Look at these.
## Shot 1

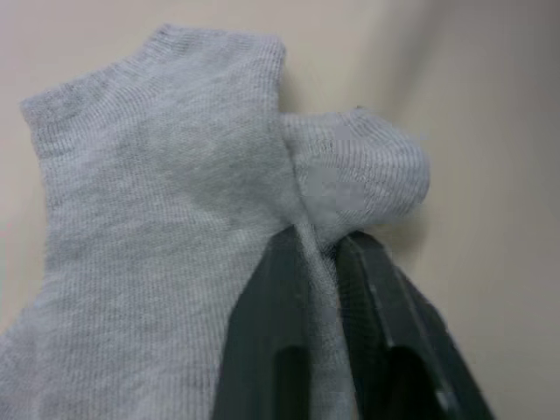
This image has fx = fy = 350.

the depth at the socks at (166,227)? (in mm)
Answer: 95
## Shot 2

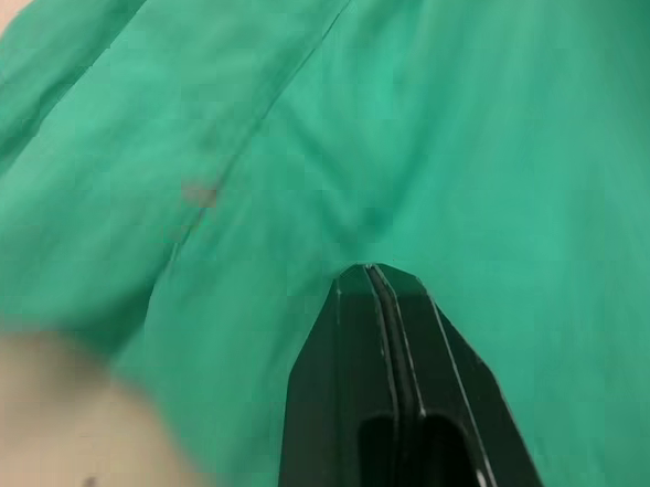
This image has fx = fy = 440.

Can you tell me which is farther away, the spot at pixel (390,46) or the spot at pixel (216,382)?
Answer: spot at pixel (390,46)
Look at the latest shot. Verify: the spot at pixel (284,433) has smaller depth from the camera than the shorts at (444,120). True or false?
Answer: True
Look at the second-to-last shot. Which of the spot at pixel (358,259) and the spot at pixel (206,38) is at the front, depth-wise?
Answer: spot at pixel (358,259)
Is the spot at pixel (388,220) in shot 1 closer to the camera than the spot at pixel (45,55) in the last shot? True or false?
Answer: True
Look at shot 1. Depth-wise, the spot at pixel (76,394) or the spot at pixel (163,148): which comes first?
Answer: spot at pixel (76,394)
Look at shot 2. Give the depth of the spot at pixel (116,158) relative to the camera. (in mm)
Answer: 96
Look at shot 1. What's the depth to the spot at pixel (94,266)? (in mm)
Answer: 91
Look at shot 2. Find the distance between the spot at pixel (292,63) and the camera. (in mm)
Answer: 109
